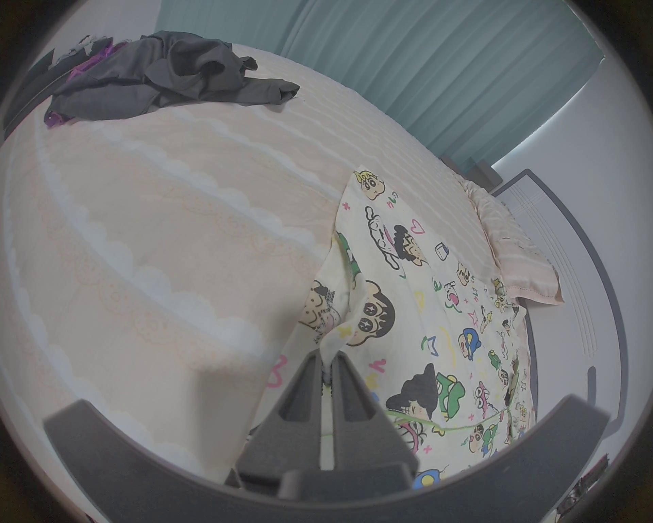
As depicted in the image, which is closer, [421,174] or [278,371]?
[278,371]

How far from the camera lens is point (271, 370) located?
0.082m

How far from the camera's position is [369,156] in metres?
0.267

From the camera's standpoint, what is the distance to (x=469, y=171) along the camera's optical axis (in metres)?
1.153

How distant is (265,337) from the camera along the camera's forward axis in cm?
8.9

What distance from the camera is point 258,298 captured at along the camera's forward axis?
0.097 meters

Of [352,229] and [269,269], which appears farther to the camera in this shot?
[352,229]

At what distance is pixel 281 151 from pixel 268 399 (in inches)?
8.18

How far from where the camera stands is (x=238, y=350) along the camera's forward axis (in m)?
0.079

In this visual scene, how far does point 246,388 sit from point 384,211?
0.652 feet

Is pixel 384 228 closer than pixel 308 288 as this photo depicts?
No

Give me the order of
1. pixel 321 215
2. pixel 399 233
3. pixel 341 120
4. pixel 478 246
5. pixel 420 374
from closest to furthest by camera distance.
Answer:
pixel 420 374 < pixel 321 215 < pixel 399 233 < pixel 341 120 < pixel 478 246

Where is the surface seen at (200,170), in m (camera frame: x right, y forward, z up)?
(-0.099, 0.111, 0.072)

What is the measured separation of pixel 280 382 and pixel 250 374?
0.053 feet

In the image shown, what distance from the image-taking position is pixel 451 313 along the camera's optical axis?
17.2cm

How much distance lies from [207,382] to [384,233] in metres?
0.170

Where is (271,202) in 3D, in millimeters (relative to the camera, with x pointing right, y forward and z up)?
(-42, 130, 46)

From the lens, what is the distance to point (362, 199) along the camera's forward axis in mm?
172

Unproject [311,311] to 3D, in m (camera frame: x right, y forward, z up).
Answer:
(-0.009, 0.105, -0.031)

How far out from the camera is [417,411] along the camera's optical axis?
92 mm

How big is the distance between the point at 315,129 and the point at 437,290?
0.276 metres

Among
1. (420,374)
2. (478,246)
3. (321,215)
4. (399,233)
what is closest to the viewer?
(420,374)

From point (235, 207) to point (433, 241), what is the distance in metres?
0.225
